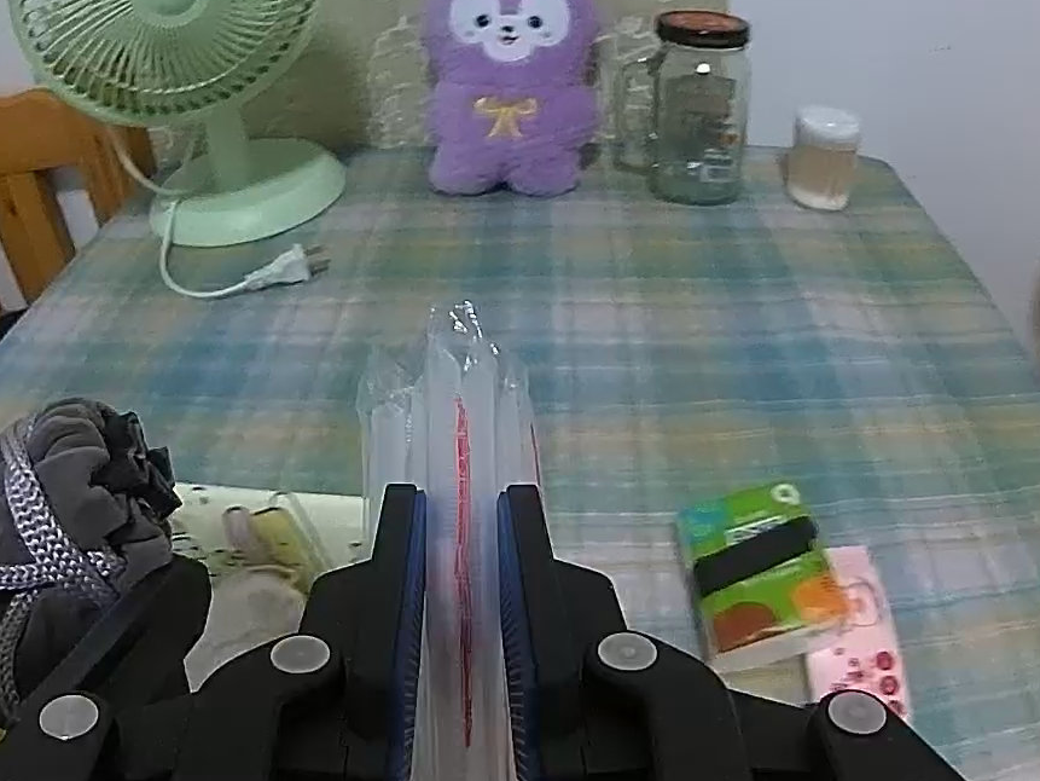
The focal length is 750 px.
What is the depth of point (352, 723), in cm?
7.2
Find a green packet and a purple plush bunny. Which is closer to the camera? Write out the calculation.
Green packet: pixel (761, 572), depth ~ 25.6 cm
Purple plush bunny: pixel (506, 32), depth ~ 52.8 cm
Compare the depths: 25.6 < 52.8
Closer to the camera: green packet
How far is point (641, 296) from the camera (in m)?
0.459
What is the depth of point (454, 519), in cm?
12.7
